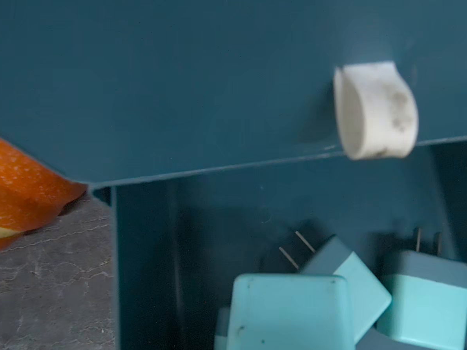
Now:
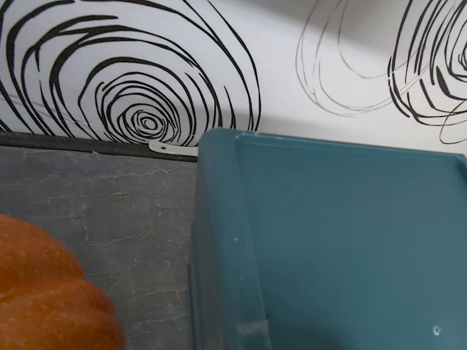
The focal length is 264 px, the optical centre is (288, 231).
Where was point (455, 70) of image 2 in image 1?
out of view
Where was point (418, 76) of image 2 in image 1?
out of view
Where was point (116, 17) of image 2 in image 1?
out of view
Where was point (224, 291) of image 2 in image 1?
moved
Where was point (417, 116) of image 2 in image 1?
out of view
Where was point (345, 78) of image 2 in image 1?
out of view
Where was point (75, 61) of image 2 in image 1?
out of view
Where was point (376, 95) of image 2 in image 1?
out of view
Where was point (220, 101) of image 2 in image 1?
out of view
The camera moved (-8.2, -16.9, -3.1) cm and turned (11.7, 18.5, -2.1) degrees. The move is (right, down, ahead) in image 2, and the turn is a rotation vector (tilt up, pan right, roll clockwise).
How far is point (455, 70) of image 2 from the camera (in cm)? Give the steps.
Same point in image 1: out of view, so can't triangulate
Depth ≈ 40.2 cm
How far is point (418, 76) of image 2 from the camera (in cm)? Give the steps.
Same point in image 1: out of view, so can't triangulate
Depth ≈ 39.7 cm
